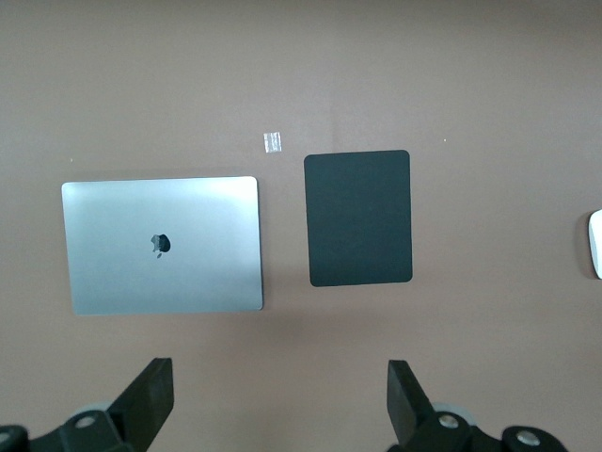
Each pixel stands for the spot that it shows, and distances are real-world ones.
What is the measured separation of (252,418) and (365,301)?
272 millimetres

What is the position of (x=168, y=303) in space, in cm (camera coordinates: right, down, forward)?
(-21.3, 11.6, 57.3)

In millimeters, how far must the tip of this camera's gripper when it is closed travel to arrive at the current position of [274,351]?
448

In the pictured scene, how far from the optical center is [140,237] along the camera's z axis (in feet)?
1.839

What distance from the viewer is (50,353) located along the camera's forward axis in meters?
0.591

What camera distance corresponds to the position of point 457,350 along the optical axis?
589 mm

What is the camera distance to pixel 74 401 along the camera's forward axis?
600 mm

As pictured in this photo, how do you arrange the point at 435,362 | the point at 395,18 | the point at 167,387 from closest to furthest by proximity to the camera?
1. the point at 167,387
2. the point at 395,18
3. the point at 435,362

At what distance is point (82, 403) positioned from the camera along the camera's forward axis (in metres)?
0.600

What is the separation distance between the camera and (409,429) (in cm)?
11.5

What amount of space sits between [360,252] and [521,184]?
0.885ft

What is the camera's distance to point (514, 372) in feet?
1.945

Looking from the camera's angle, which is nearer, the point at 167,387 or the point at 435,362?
the point at 167,387

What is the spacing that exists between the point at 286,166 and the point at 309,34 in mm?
196

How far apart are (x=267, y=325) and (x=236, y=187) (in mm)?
223

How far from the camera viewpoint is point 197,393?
59.8cm

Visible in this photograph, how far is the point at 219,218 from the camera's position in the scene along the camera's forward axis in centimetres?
55.7

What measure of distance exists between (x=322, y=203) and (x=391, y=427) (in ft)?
1.275

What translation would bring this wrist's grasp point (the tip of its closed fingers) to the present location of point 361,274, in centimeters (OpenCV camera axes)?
(10.1, 0.8, 41.0)

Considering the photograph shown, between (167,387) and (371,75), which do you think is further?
(371,75)

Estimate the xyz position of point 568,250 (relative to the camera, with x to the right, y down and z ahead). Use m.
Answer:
(0.418, 0.031, 0.571)

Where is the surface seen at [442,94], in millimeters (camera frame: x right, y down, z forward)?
(208, -203, 545)

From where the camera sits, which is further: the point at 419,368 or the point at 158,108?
the point at 419,368

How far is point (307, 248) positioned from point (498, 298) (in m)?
0.316

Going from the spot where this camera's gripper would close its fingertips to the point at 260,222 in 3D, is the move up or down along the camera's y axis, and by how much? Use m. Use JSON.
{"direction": "up", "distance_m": 0.074}

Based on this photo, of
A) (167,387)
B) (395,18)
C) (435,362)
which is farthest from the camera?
(435,362)

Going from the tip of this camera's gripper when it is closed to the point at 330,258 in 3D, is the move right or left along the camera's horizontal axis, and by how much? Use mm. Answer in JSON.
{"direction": "right", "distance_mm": 52}
